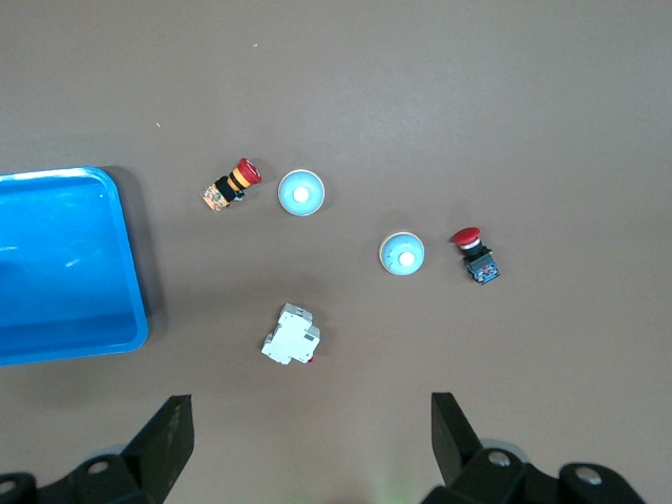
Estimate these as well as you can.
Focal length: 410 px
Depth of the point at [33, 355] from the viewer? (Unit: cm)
57.8

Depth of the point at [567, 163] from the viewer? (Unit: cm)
57.1

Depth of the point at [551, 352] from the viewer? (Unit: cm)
63.8

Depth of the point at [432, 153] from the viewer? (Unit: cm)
56.3

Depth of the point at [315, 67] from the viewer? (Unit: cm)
53.3

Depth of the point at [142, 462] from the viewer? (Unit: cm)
11.3

